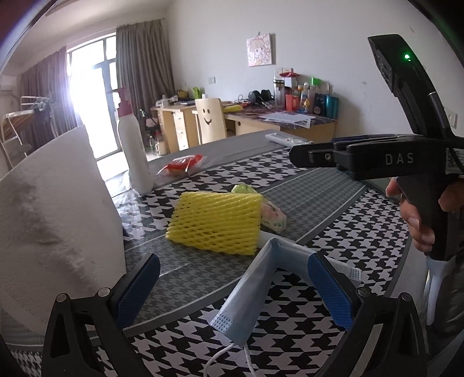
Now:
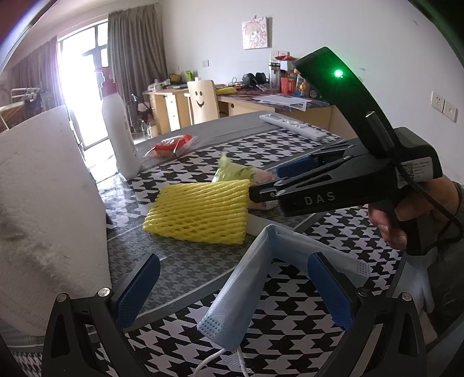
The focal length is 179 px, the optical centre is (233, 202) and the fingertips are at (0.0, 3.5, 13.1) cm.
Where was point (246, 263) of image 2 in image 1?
[253, 270]
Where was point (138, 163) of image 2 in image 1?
[151, 181]
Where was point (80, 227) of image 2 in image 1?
[104, 236]
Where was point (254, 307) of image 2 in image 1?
[260, 309]
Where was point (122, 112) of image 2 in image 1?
[137, 132]
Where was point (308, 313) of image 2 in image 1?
[308, 315]
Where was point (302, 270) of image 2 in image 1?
[303, 278]
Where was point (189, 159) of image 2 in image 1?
[200, 178]
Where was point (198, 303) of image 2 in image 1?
[210, 306]
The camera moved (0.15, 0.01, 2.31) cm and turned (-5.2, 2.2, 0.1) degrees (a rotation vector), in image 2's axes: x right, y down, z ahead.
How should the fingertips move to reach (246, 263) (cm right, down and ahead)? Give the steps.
Same point in image 1: (253, 270)
Lens distortion: small
Without the rotation = (253, 270) rotated by (5.2, -2.2, -0.1) degrees = (246, 252)
Parallax in y = 252 - 263 = -11 px
Pixels from centre = 252 - 202 = 50 px
Depth = (focal length * move down - pixels from centre * move ahead) / parallax = (179 * 0.01 - 50 * 2.31) / (-11) = (1.79 - 115.5) / (-11) = -113.71 / (-11) = 10.3 cm
Right of the camera ~ 0.8 cm
Down from the camera ~ 3.7 cm
Offset = (right, down, depth) - fingertips = (0.8, 3.7, 10.3) - (0.0, 3.5, 13.1) = (0.8, 0.2, -2.8) cm
Between the fingers? maybe
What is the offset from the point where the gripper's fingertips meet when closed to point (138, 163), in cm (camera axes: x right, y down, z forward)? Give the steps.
Same point in image 1: (151, 181)
Lens distortion: too large to triangulate
Estimated depth ~ 27.2 cm
Right of the camera ~ -16.5 cm
Down from the camera ~ -6.6 cm
Offset = (right, down, depth) - fingertips = (-16.5, -6.6, 27.2) - (0.0, 3.5, 13.1) = (-16.5, -10.1, 14.1) cm
Between the fingers? no
